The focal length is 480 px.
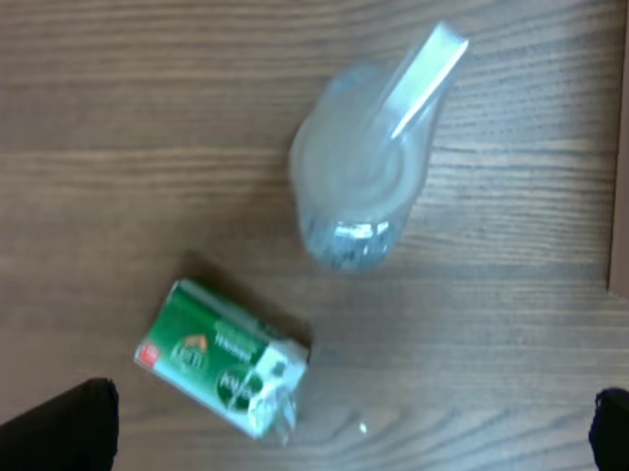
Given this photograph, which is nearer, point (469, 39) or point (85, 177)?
point (469, 39)

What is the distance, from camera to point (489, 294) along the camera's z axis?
0.282m

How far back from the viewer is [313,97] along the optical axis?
280 mm

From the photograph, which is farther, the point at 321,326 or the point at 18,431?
the point at 321,326

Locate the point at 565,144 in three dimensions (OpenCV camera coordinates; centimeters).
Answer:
(14.6, -5.3, 26.7)

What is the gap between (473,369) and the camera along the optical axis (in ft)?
0.946

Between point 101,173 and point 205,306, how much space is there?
0.104 meters

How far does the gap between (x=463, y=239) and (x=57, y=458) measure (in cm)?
24.0

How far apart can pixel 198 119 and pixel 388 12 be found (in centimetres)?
12.6

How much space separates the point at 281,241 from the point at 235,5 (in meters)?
0.138

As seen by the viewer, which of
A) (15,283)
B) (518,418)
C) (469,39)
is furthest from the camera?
(15,283)

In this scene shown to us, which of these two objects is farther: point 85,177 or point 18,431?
point 85,177

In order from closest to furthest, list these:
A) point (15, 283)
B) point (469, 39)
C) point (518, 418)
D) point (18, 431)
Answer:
point (18, 431)
point (469, 39)
point (518, 418)
point (15, 283)

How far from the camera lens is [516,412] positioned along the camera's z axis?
28.9 cm

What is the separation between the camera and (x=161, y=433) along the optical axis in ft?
1.031

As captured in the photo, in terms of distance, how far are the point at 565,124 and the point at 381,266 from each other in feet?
0.444

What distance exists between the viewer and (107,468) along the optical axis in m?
0.097

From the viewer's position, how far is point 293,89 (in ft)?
0.921

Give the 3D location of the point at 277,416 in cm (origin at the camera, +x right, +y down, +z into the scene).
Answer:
(-2.2, 11.3, 30.4)

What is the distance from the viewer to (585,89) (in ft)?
0.861

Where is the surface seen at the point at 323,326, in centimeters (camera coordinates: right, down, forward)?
(0.6, 5.5, 29.5)

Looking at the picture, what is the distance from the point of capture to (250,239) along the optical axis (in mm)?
293

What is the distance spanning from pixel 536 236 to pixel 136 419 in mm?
272
